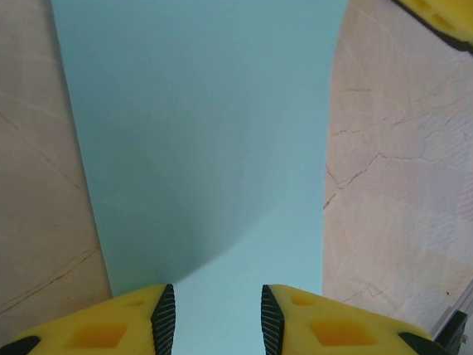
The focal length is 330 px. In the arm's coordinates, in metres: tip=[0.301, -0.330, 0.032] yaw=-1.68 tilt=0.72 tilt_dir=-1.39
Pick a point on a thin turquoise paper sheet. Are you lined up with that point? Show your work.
Thin turquoise paper sheet: pixel (198, 76)
Spot straight below the gripper: (190, 281)
Error right in the image ≈ 0.003 m
Error up in the image ≈ 0.062 m
Image right, in the arm's axes = (cos(yaw), sin(yaw)) = (cos(-1.68), sin(-1.68)) = (-0.109, -0.994)
Image up, in the arm's axes = (-sin(yaw), cos(yaw)) = (0.994, -0.109)
Move = error right · image right + error up · image up = 0.003 · (-0.109, -0.994) + 0.062 · (0.994, -0.109) = (0.061, -0.010) m
New position = tip + move = (0.301, -0.330) + (0.061, -0.010) = (0.362, -0.340) m
Distance to move = √(0.061² + (-0.010)²) = 0.062 m
Lined up (within 0.02 m)? 0.062 ≥ 0.02, so no
